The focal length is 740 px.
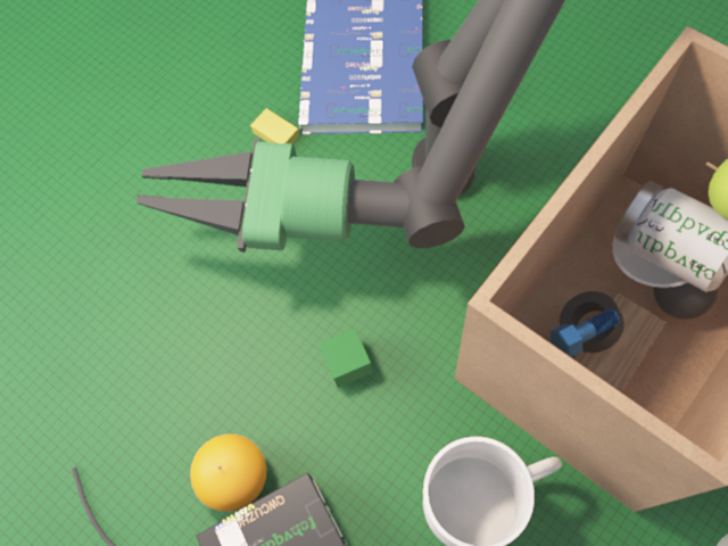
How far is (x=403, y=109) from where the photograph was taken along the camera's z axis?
0.825 m

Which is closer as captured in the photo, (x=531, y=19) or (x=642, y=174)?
(x=531, y=19)

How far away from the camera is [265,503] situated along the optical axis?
64.6cm

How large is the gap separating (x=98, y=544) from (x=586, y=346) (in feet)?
1.598

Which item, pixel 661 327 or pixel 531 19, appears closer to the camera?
pixel 531 19

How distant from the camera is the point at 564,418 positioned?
0.586 metres

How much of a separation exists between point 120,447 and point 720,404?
21.38 inches

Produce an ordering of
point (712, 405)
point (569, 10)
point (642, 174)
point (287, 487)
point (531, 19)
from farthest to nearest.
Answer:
point (569, 10) → point (642, 174) → point (287, 487) → point (712, 405) → point (531, 19)

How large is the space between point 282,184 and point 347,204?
5.9cm

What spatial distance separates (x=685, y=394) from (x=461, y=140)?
0.334m

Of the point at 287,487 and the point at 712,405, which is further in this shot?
the point at 287,487

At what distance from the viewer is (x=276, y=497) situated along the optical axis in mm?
647

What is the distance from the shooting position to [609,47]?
0.861 meters

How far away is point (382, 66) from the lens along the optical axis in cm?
84.8

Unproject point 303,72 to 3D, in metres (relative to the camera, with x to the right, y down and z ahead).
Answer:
(-0.070, -0.231, 0.853)

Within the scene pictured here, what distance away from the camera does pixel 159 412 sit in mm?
736

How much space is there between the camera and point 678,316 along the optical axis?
70.5cm

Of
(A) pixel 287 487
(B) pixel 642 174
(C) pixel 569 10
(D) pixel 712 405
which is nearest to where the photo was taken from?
(D) pixel 712 405

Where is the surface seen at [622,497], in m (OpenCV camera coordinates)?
(0.230, 0.199, 0.658)

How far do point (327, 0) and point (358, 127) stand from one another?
17.7cm

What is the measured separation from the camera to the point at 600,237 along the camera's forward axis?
0.770m

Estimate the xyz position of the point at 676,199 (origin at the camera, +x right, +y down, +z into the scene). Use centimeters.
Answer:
(26.9, -6.3, 63.8)

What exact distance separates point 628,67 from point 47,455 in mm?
751
